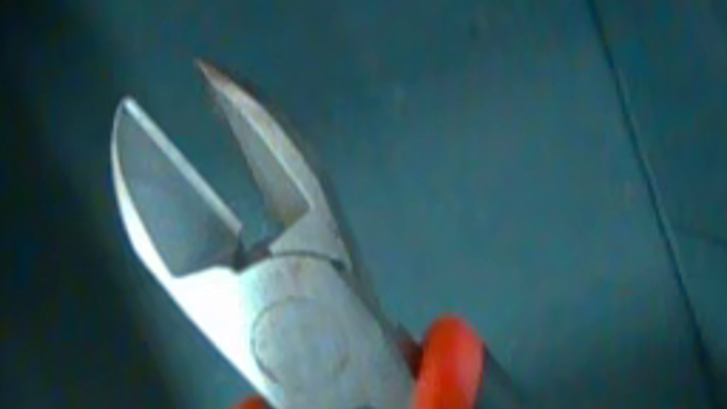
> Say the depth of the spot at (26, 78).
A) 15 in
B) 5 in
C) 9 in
C
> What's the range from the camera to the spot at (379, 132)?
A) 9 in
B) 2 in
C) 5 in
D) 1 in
A
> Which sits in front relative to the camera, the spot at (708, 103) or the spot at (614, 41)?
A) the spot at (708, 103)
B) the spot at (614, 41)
A
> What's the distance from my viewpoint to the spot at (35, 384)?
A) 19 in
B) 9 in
B
